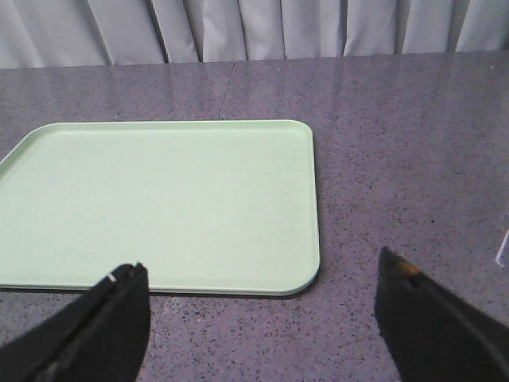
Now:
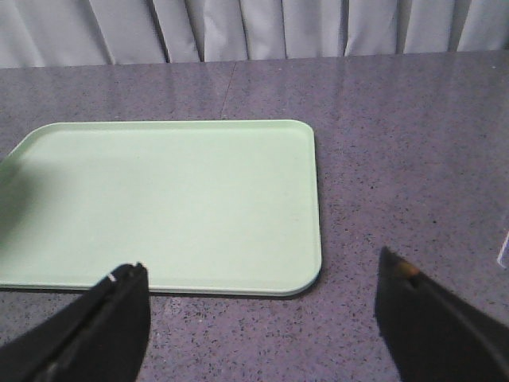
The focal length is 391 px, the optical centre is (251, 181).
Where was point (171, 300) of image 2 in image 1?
[169, 300]
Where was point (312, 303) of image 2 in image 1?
[311, 303]
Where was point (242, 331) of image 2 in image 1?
[240, 331]
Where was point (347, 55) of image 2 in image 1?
[345, 55]
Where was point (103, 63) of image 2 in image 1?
[103, 63]
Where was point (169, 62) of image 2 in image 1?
[168, 62]
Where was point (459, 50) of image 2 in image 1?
[457, 50]
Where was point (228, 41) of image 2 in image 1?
[227, 42]
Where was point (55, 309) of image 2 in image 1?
[53, 309]
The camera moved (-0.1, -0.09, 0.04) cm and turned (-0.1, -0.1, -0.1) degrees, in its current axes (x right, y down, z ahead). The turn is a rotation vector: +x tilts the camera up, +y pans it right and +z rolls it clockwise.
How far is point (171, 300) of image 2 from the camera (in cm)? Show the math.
In image 1: (169, 300)
Lens distortion: small
Without the rotation = (169, 300) rotated by (0.1, 0.1, 0.1) degrees = (170, 299)
Parallax in x = 170 - 171 = -1 px, too small to triangulate
Estimated depth: about 32.4 cm
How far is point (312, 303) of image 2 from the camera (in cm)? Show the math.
In image 1: (311, 303)
Lens distortion: small
Without the rotation = (311, 303) rotated by (0.1, 0.1, 0.1) degrees = (311, 302)
Parallax in x = 311 - 312 = -1 px, too small to triangulate
Estimated depth: about 31.2 cm
